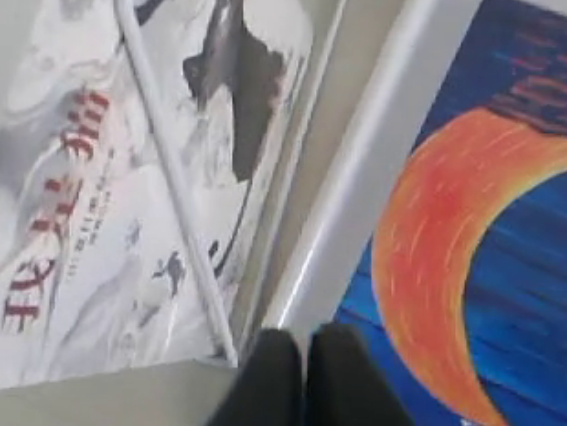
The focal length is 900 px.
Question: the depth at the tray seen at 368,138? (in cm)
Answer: approximately 36.8 centimetres

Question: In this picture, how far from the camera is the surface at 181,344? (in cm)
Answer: approximately 32.4 centimetres

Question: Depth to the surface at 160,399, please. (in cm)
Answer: approximately 38.2 centimetres

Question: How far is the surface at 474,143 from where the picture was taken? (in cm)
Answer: approximately 35.1 centimetres

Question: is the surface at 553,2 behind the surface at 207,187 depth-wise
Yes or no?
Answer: yes

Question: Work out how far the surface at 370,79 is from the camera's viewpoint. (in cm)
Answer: approximately 37.2 centimetres

